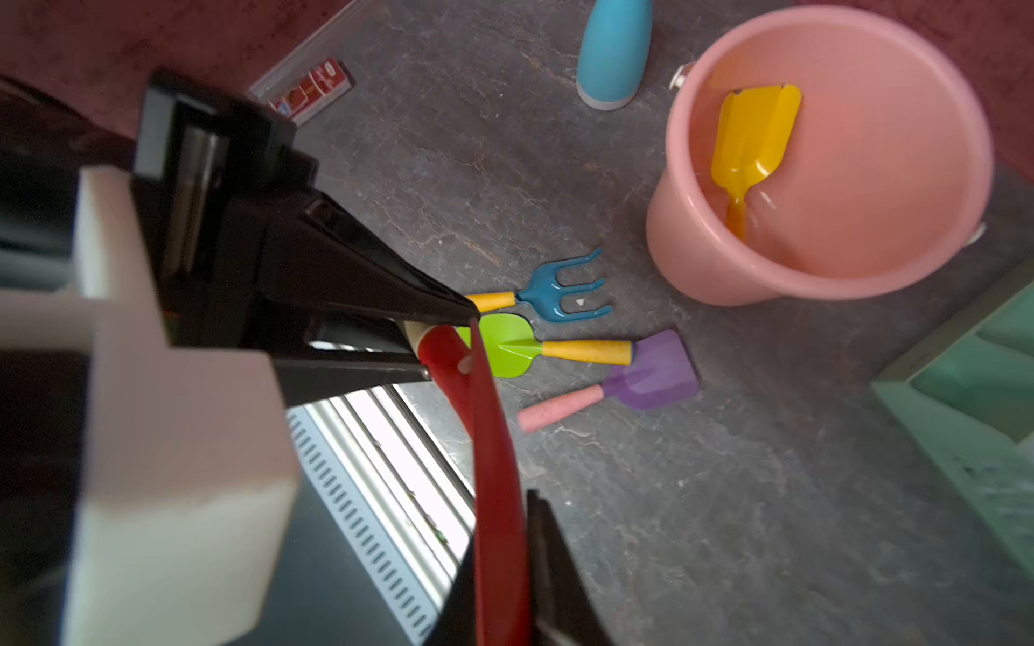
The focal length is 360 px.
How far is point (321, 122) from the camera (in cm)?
51.7
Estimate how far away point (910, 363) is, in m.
0.380
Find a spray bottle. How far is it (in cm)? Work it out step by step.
Location: (615, 49)
Opposite edges: (580, 47), (647, 58)
Span in the image = √((647 - 580)² + (58 - 47)²) = 68 px
Real span ≈ 7.8 cm
Distance = focal length · real span / span in the image = 360 · 7.8 / 68 = 41.3 cm
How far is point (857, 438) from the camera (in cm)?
39.4
